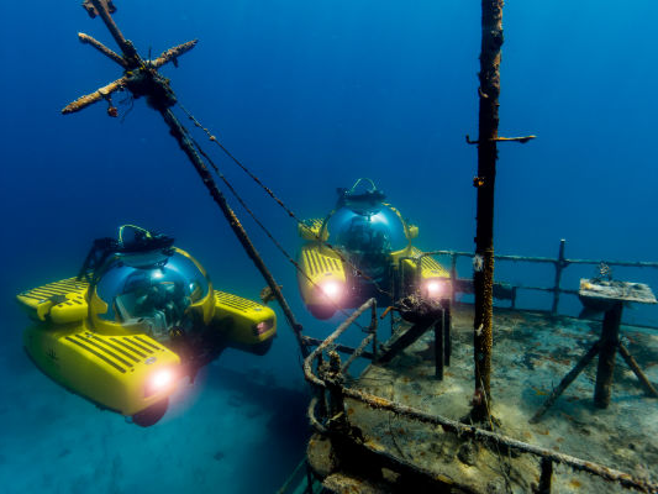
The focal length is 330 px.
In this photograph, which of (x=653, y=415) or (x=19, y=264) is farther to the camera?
(x=19, y=264)

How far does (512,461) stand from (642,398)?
2564 mm

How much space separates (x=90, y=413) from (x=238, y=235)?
29.6 feet

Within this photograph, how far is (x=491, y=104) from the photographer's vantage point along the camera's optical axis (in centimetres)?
307

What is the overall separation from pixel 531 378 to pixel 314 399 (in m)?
3.56

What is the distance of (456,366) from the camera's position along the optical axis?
5648mm

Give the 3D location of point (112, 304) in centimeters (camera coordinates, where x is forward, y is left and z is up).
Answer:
(644, 428, -114)

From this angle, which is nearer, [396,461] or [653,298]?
[396,461]

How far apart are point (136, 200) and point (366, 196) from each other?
269ft

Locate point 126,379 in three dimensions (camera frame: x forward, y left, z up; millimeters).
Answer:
(5154, 3206, -2100)

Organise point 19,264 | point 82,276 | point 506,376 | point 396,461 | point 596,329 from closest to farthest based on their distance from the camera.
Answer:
point 396,461
point 506,376
point 596,329
point 82,276
point 19,264

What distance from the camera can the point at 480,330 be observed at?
3.53 metres

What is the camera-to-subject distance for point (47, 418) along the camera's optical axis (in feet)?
33.1

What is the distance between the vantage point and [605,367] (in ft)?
14.4

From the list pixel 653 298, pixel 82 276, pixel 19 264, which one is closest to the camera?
pixel 653 298

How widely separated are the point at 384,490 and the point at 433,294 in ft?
16.5

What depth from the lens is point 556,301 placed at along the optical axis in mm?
7363

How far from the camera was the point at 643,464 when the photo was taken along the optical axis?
3682 mm

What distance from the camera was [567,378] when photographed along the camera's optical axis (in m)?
4.27

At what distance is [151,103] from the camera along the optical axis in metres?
4.68

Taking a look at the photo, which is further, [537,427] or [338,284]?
[338,284]

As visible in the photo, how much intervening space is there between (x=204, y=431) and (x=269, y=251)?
95.7 ft

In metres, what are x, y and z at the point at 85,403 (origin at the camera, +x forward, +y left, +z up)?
(10.78, 8.09, -5.19)
